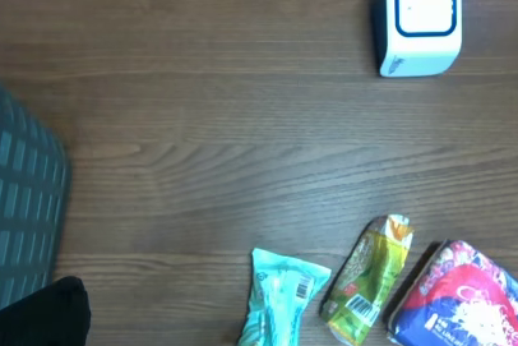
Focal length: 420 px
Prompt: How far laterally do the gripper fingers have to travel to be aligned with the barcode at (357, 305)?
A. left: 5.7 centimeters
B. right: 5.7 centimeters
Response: B.

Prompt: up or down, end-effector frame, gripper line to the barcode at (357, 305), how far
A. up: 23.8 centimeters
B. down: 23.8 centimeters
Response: B.

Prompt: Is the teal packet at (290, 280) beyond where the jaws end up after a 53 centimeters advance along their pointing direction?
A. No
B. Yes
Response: A.

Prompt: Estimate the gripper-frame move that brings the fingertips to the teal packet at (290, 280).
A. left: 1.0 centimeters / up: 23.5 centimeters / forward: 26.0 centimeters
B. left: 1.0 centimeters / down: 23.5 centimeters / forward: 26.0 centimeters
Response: B.

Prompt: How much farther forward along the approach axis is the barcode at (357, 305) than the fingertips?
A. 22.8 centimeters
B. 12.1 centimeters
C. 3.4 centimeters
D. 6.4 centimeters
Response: A.

